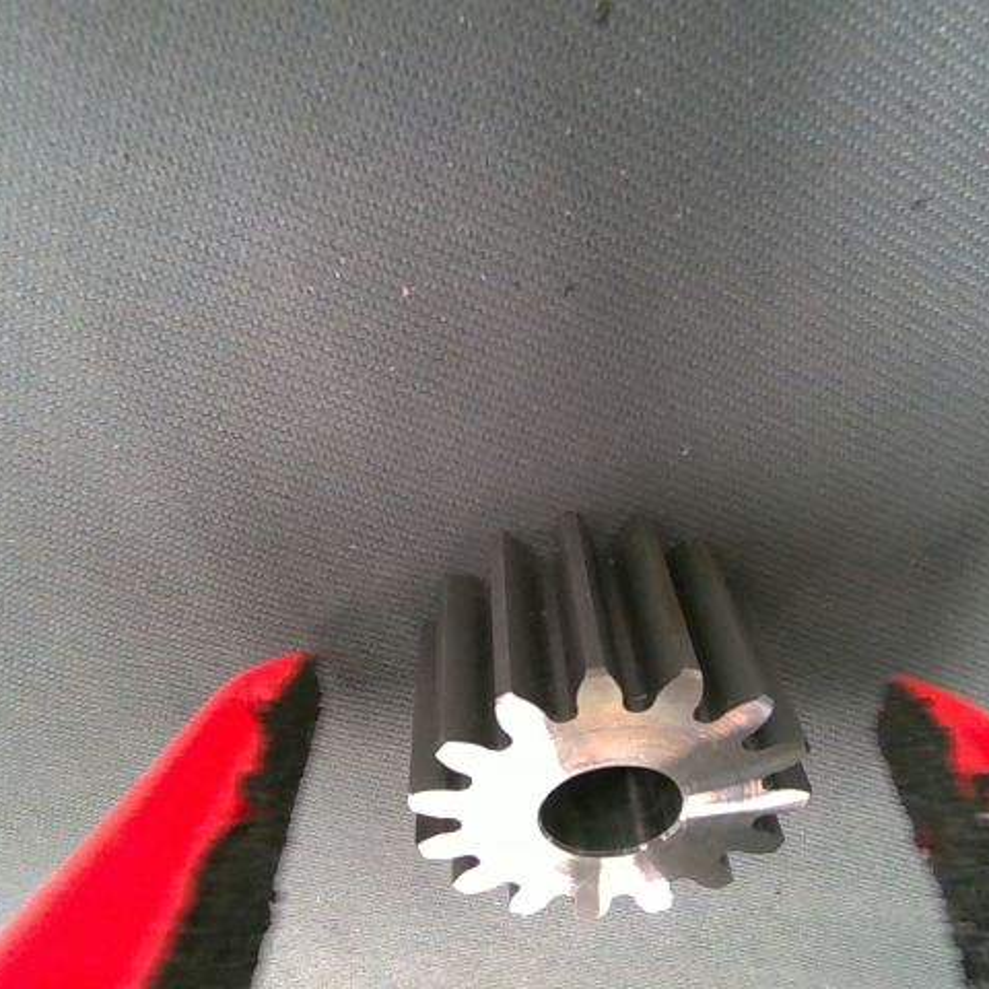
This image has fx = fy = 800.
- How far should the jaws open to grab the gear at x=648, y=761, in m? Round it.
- Around 0.04 m.
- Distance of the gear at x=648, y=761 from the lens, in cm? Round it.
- Around 8 cm.
